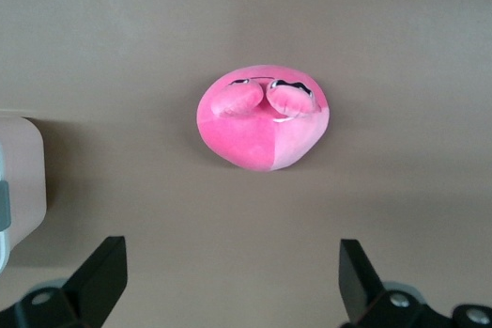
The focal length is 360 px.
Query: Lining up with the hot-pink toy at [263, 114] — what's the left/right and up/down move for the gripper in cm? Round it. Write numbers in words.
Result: right: two centimetres, up: three centimetres
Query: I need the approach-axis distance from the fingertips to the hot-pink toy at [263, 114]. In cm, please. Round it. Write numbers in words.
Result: twenty-seven centimetres
